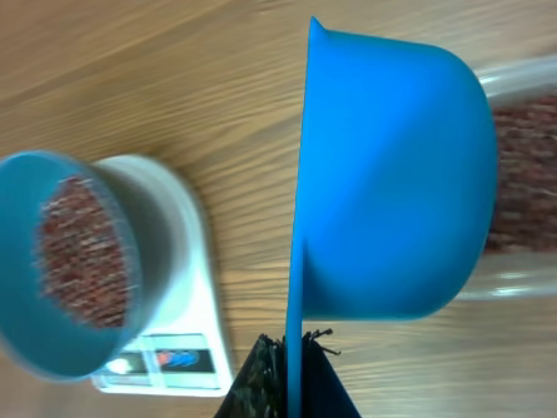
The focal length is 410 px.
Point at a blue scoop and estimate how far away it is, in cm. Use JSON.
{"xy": [396, 193], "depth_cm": 9.7}
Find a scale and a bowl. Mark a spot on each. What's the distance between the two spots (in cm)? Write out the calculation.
Scale: at (173, 362), depth ≈ 36.1 cm
Bowl: at (63, 349), depth ≈ 31.8 cm
Difference in the image plane ≈ 7.9 cm
Depth difference = 36.1 - 31.8 = 4.3 cm
Straight-line distance = sqrt(difference in the image plane^2 + depth difference^2) = sqrt(7.9^2 + 4.3^2) = 9.0 cm
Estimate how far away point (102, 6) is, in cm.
37.1
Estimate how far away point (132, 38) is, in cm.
36.3
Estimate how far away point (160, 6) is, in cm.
35.0
